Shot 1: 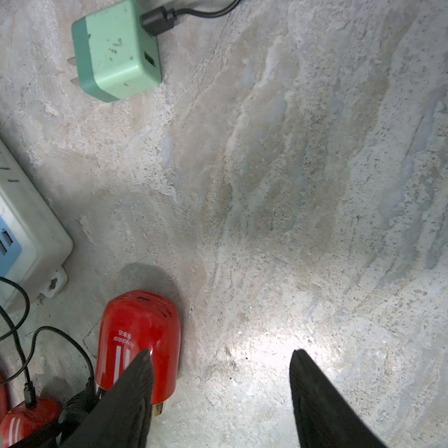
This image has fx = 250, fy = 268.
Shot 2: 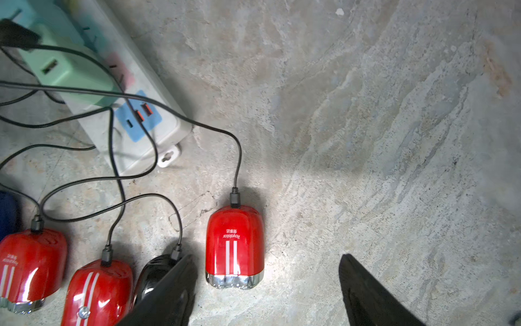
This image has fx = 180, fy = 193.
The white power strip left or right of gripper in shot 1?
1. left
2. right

1

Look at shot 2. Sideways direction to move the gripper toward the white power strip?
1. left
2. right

1

